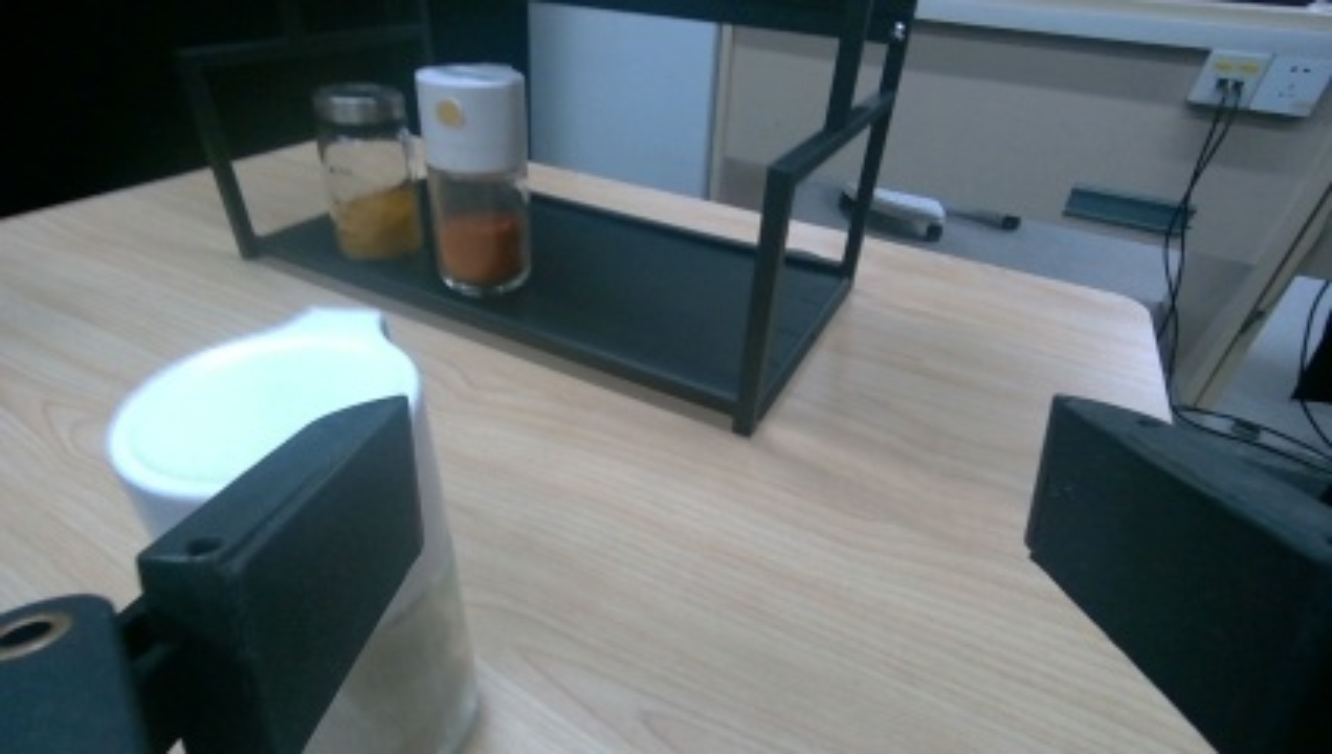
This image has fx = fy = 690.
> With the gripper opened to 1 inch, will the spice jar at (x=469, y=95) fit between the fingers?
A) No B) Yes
A)
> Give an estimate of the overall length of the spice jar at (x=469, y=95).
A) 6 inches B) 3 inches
A)
